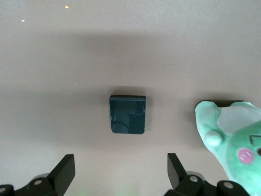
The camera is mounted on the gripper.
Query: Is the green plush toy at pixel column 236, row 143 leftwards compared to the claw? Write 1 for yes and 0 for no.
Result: 0
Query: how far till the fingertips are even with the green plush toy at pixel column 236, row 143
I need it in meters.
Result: 0.025 meters
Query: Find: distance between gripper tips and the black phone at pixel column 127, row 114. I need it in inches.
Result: 6.1 inches
